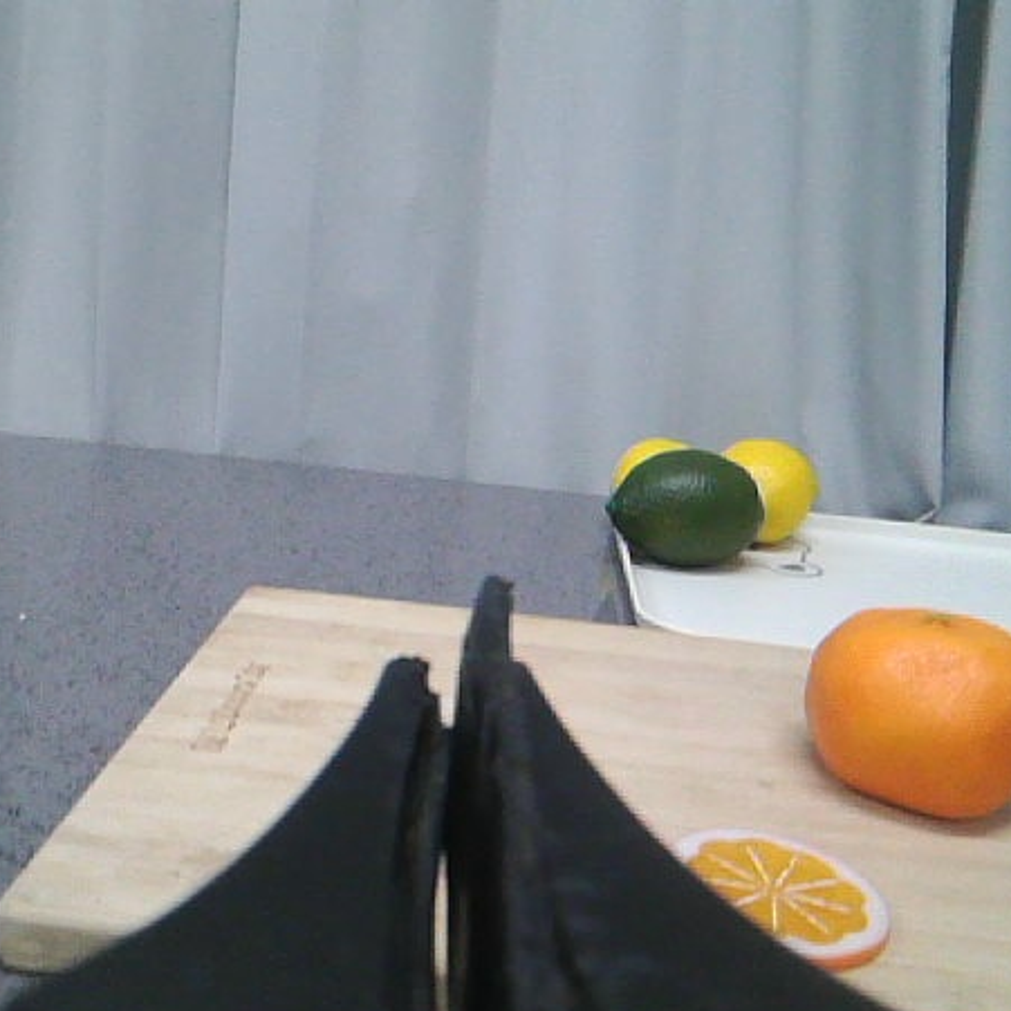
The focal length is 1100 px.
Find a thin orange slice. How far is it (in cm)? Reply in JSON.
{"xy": [783, 893], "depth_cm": 29.1}
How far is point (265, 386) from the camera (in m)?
0.80
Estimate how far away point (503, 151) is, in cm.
75.5
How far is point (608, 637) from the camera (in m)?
0.47
